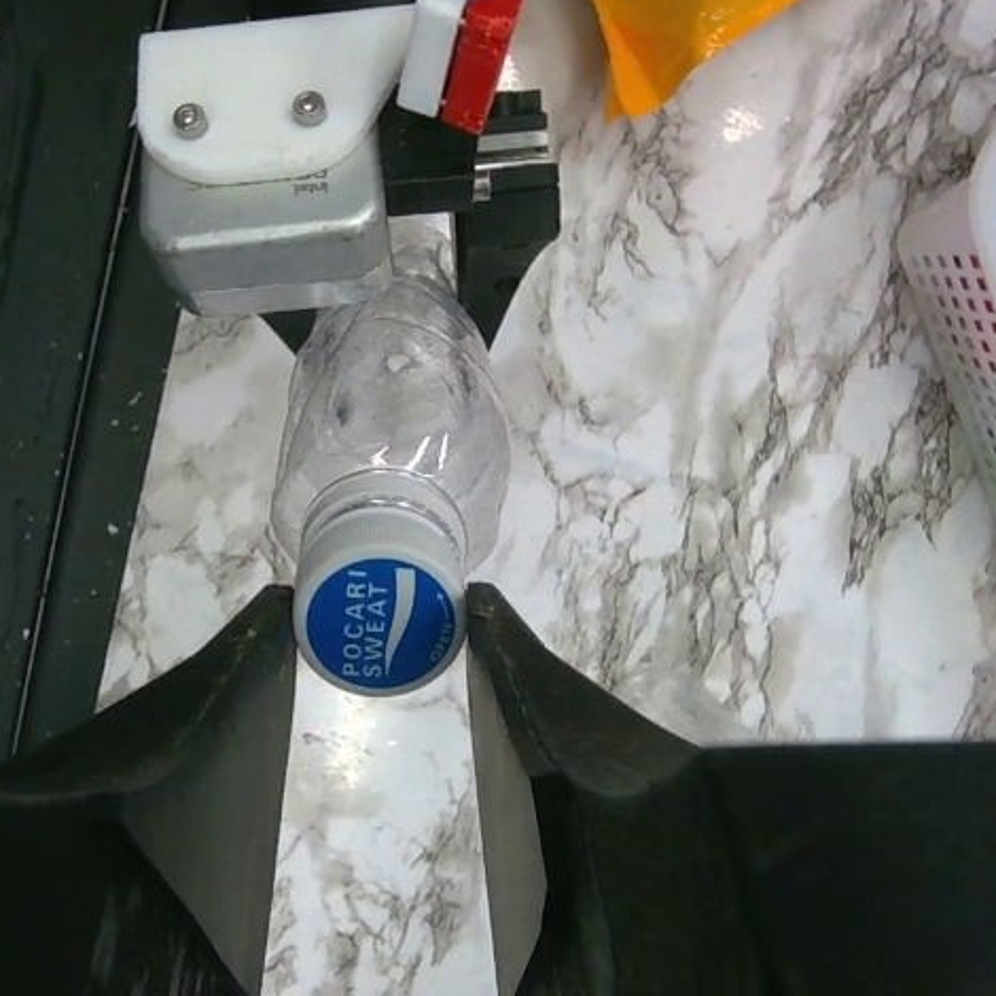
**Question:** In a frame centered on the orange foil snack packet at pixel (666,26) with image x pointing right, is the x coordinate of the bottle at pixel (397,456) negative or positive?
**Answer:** negative

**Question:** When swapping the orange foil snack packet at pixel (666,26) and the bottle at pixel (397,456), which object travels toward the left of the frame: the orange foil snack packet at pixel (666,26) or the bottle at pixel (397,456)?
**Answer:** the orange foil snack packet

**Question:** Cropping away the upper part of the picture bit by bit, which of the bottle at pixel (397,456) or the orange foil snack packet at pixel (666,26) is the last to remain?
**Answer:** the bottle

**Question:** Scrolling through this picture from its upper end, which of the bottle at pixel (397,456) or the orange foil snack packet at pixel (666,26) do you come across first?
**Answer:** the orange foil snack packet

